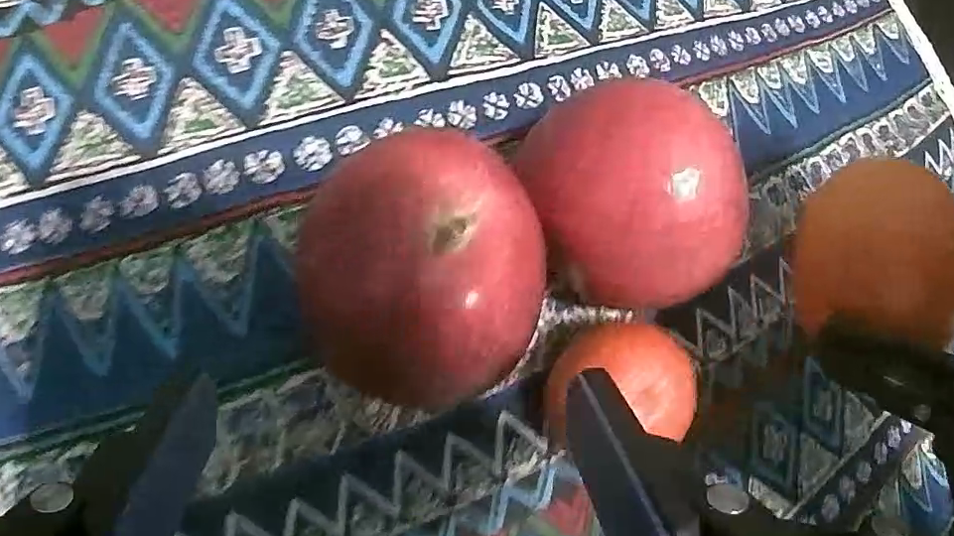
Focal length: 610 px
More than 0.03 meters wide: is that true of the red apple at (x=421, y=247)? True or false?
True.
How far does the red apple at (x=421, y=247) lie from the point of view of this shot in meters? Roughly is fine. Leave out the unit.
0.14
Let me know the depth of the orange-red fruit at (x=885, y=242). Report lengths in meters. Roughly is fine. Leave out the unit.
0.12
